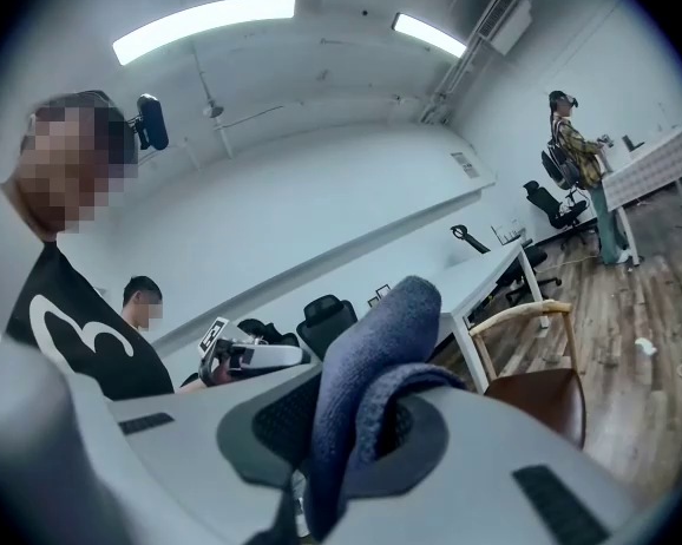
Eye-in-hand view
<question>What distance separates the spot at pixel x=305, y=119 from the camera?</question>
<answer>1.73 m</answer>
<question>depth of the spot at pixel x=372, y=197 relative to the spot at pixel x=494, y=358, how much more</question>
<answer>0.76 m</answer>
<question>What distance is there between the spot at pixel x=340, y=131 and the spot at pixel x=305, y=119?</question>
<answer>0.51 m</answer>
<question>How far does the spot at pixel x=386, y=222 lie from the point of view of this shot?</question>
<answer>1.78 m</answer>
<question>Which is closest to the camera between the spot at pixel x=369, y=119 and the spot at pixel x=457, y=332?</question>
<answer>the spot at pixel x=457, y=332</answer>
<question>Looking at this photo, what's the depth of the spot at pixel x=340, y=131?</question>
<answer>2.03 m</answer>
